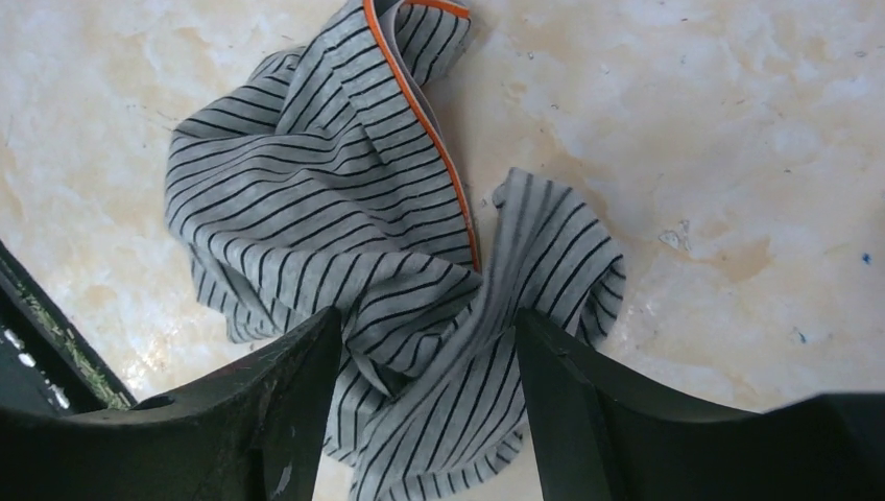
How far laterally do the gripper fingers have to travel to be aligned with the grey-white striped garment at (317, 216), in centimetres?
4.1 centimetres to the left
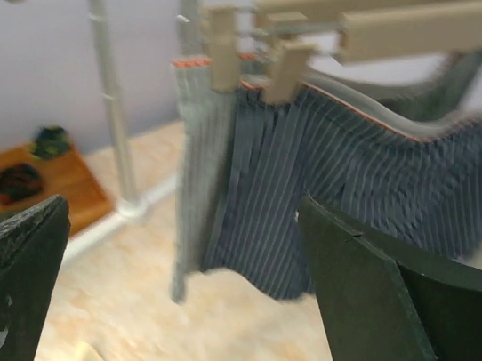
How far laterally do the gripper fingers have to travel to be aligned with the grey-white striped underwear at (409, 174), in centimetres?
16.3 centimetres to the right
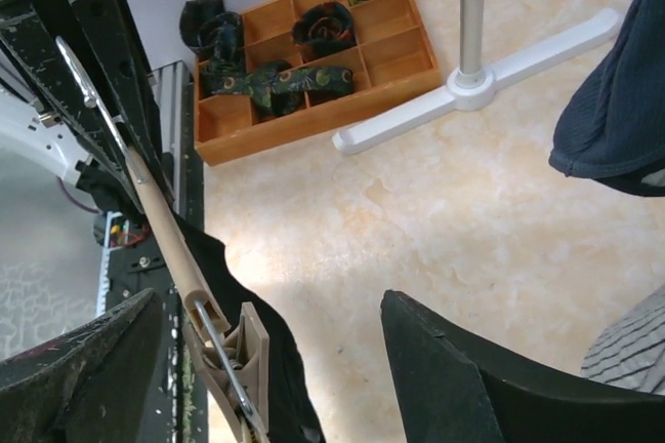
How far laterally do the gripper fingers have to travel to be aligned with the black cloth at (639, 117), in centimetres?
12.6 centimetres to the right
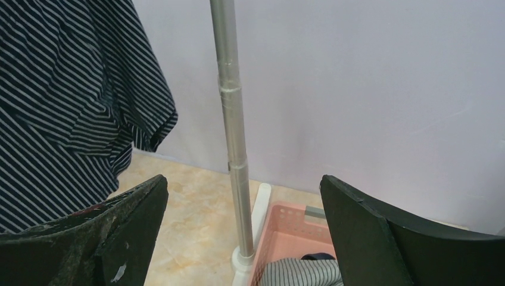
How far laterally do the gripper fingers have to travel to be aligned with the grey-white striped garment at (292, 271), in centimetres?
5.9 centimetres to the right
